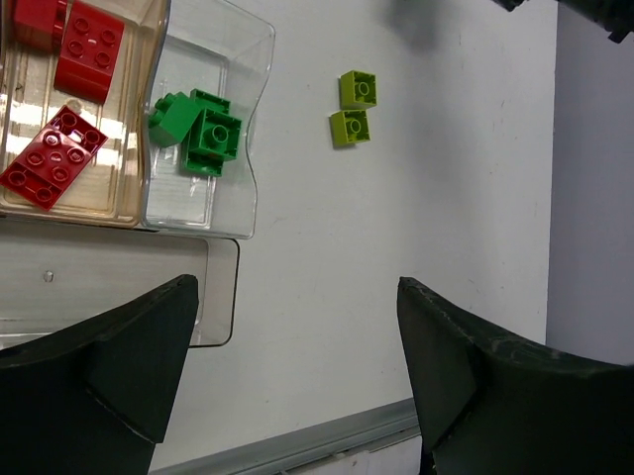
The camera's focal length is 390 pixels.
**Question:** Tapping the green brick at (x=358, y=86) on its right side as the camera sees it: will that move the green brick at (x=358, y=86) away from the dark green lego at (x=176, y=113)?
**Answer:** No.

**Question:** Does the dark green lego at (x=176, y=113) appear somewhere other than left of the photo's centre?
**Answer:** No.

